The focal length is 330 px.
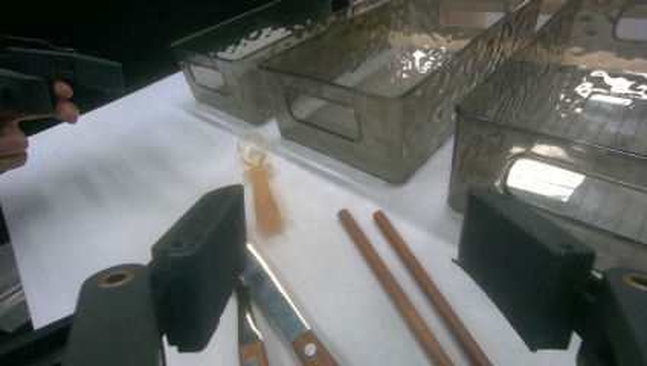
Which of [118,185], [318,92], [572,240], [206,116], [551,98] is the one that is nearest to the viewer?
[572,240]

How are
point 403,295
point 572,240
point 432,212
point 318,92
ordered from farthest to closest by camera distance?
point 318,92 → point 432,212 → point 403,295 → point 572,240

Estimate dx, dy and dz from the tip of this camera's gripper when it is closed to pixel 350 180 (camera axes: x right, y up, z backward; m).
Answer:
(0.014, 0.008, -0.164)

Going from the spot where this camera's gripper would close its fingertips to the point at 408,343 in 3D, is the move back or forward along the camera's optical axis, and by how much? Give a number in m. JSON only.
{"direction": "forward", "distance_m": 0.058}

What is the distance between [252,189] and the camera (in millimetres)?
291

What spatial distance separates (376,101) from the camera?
21.9 cm

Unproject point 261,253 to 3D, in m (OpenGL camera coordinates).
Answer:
(-0.043, -0.050, -0.233)

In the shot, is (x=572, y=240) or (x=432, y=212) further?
(x=432, y=212)

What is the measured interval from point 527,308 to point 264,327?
0.152m

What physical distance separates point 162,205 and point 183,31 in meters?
0.425

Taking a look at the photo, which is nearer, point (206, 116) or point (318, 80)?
point (318, 80)

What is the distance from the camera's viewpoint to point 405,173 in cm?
25.5

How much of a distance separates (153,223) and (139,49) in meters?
0.417

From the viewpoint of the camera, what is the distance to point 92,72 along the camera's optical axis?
28.0cm

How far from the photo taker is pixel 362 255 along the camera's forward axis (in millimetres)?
218

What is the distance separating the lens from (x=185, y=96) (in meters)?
0.473

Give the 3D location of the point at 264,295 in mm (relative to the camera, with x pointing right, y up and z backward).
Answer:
(-34, -66, -196)

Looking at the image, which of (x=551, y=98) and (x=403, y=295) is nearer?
(x=403, y=295)

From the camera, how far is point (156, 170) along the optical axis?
0.341m

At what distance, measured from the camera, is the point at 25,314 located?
0.229m

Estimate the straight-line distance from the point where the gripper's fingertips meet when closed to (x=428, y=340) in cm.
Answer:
10.3

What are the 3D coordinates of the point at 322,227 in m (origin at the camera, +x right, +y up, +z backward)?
(0.000, -0.033, -0.242)

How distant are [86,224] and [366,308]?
0.258 m

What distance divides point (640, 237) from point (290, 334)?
20.4cm

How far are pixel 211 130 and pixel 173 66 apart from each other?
29.1 centimetres

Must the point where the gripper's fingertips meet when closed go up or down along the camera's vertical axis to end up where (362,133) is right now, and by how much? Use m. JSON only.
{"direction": "up", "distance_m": 0.044}

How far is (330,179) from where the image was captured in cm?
28.3
